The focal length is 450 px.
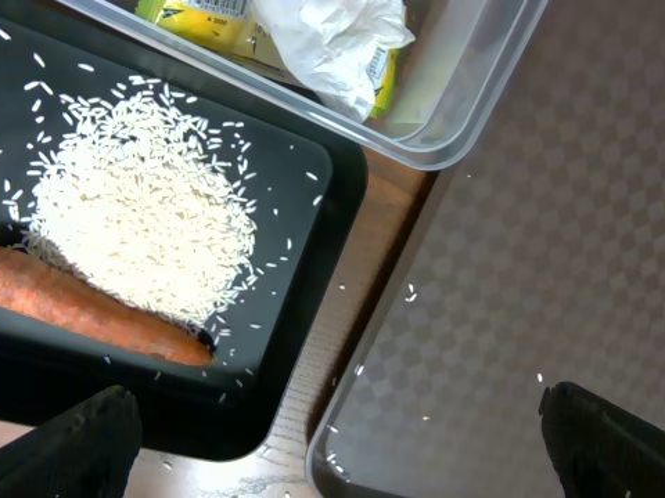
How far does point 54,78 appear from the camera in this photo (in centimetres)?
21.6

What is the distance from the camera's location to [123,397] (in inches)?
3.59

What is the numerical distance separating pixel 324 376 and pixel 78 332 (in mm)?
142

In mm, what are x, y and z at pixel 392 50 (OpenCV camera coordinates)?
(30, -99, 224)

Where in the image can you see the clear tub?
(473, 96)

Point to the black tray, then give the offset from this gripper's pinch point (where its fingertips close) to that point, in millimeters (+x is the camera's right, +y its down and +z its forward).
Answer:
(305, 180), offset (-15, -72, 154)

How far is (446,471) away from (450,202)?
0.640ft

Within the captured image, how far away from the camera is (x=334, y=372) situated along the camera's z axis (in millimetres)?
286

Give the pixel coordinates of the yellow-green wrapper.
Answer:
[202, 11]

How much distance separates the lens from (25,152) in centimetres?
22.1

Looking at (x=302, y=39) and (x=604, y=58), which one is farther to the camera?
(x=604, y=58)

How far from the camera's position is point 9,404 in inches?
8.87

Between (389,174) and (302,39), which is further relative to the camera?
(389,174)

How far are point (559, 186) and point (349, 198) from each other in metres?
0.14

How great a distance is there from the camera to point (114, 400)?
0.09 meters

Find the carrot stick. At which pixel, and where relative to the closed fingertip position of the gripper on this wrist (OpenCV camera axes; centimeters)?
(78,305), offset (-12.7, -0.6, 12.9)

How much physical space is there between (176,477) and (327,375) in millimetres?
117

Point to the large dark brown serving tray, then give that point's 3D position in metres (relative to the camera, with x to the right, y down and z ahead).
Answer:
[556,249], at (0.144, 0.000, 0.288)

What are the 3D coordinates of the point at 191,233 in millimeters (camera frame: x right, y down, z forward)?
(-76, -9, 243)

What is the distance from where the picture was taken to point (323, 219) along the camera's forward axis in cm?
25.4

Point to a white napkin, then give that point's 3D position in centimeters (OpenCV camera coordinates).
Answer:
(334,40), at (0.1, -9.7, 20.8)

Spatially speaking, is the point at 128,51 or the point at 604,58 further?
the point at 604,58

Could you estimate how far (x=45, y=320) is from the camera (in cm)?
22.2
